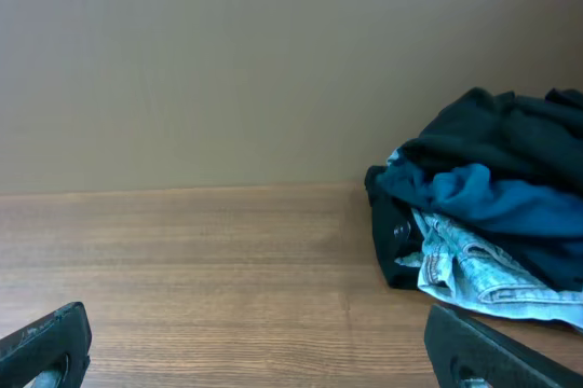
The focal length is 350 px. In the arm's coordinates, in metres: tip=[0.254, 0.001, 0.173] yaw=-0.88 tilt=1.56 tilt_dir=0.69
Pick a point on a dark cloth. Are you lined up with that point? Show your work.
Dark cloth: at (541, 140)
Going straight down, the gripper lands: below the picture
Offset right in the picture: about 0.266 m
Offset up in the picture: about 0.259 m
Picture right, in the arm's axes = (cos(yaw), sin(yaw)) = (cos(-0.88), sin(-0.88)) = (0.637, -0.771)
Picture up, in the arm's axes = (-sin(yaw), cos(yaw)) = (0.771, 0.637)
Move = offset right * picture right + offset up * picture up = 0.266 * (0.637, -0.771) + 0.259 * (0.771, 0.637) = (0.369, -0.040) m
New position = tip + move = (0.254, 0.001) + (0.369, -0.040) = (0.623, -0.039) m
Distance to move = sqrt(0.369^2 + (-0.040)^2) = 0.371 m
Lined up (within 0.02 m)? 0.371 >= 0.02, so no
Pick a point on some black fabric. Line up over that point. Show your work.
Black fabric: at (396, 236)
Going straight down, the gripper lands: below the picture
Offset right in the picture: about 0.139 m
Offset up in the picture: about 0.269 m
Picture right, in the arm's axes = (cos(yaw), sin(yaw)) = (cos(-0.88), sin(-0.88)) = (0.637, -0.771)
Picture up, in the arm's axes = (-sin(yaw), cos(yaw)) = (0.771, 0.637)
Move = offset right * picture right + offset up * picture up = 0.139 * (0.637, -0.771) + 0.269 * (0.771, 0.637) = (0.296, 0.064) m
New position = tip + move = (0.254, 0.001) + (0.296, 0.064) = (0.550, 0.065) m
Distance to move = sqrt(0.296^2 + 0.064^2) = 0.303 m
Lined up to begin with (within 0.02 m)? 0.303 >= 0.02, so no
